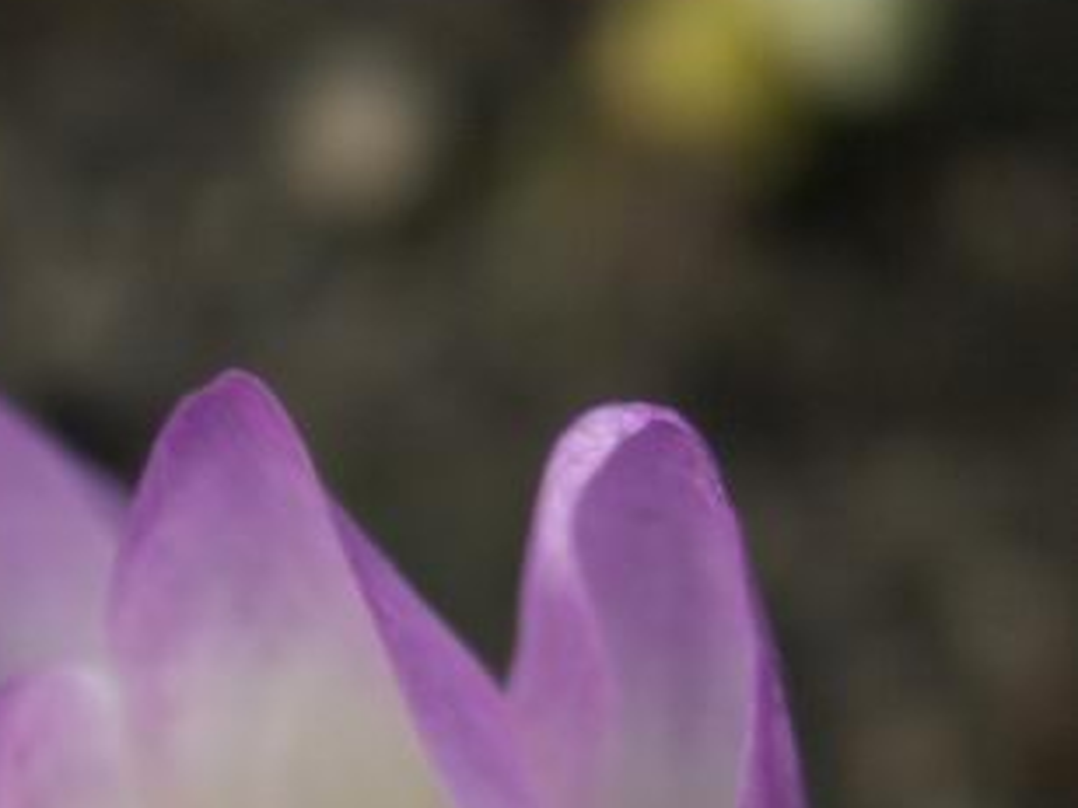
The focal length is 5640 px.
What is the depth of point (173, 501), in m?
0.243
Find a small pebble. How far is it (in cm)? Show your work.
Location: (362, 138)
Edges: (330, 222), (393, 50)
Size in pixels = sqrt((393 - 330)^2 + (222 - 50)^2) = 183 px
True size: about 1.5 cm
Depth = focal length * true size / size in pixels = 5640 * 1.5 / 183 = 46.2 cm
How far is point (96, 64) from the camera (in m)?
0.472
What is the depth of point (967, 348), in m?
0.433
